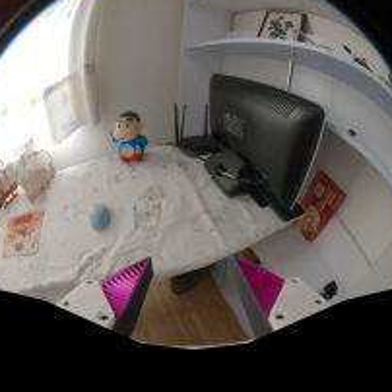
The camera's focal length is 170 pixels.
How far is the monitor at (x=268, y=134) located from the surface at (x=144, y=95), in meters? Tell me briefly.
Best guess: 0.737 m.

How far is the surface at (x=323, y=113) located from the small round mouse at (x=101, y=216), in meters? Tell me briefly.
Best guess: 0.616 m.

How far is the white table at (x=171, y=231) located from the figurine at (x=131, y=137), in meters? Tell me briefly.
Best guess: 0.395 m.

